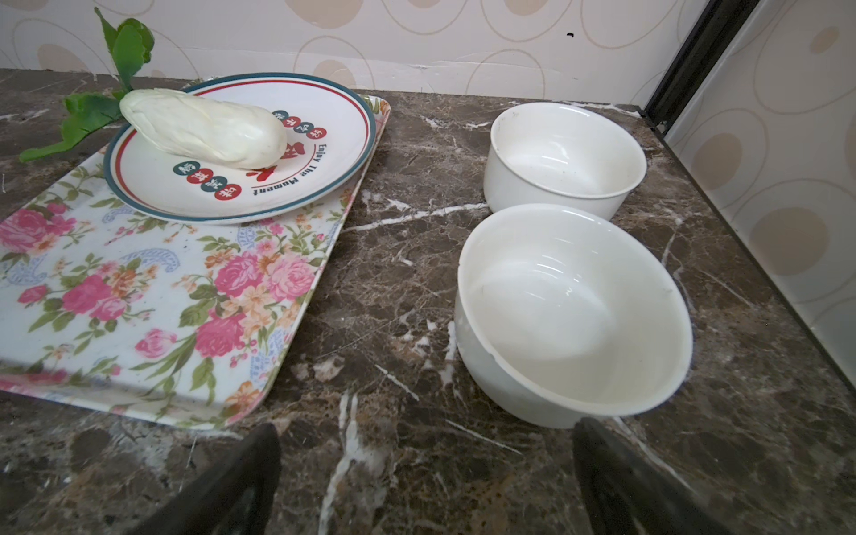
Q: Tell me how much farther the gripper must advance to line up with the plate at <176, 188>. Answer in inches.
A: Around 6.8 inches.
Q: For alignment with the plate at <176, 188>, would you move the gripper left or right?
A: Left.
